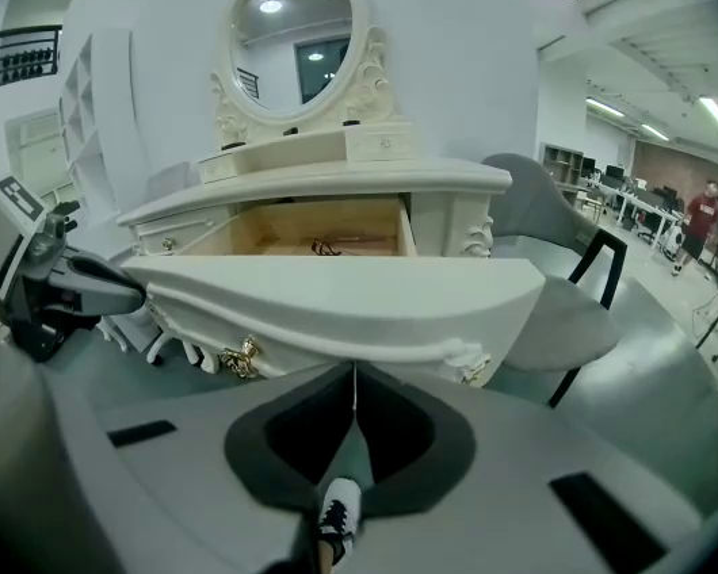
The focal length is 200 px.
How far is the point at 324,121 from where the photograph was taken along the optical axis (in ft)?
1.700

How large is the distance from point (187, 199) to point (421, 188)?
0.445 metres

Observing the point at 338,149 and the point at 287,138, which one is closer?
the point at 287,138

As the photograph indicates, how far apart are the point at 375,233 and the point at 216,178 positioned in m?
0.614

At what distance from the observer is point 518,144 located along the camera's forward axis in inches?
18.94

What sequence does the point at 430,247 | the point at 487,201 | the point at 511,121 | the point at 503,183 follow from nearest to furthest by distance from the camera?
the point at 503,183 → the point at 487,201 → the point at 430,247 → the point at 511,121

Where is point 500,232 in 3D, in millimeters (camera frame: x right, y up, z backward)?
(497, 182, -616)

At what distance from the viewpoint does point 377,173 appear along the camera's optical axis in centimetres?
24.3

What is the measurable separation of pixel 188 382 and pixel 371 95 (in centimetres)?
135.8

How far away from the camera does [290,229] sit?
0.401 metres

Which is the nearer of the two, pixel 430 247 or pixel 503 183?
pixel 503 183

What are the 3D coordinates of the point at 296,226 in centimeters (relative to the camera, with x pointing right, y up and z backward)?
(-13.0, 12.3, -39.6)

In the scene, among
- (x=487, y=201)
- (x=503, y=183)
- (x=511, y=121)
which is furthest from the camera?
(x=511, y=121)

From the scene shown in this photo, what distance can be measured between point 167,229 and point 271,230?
0.273 m

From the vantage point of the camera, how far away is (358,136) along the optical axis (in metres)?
0.371

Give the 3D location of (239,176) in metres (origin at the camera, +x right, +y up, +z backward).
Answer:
(-0.387, 0.348, -0.539)

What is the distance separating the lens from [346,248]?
370 mm

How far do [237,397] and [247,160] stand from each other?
2.462ft

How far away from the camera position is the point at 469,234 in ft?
0.999

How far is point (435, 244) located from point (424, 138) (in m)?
0.442

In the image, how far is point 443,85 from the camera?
1.373 ft

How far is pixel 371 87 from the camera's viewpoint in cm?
43.9

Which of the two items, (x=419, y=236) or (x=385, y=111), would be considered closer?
(x=419, y=236)
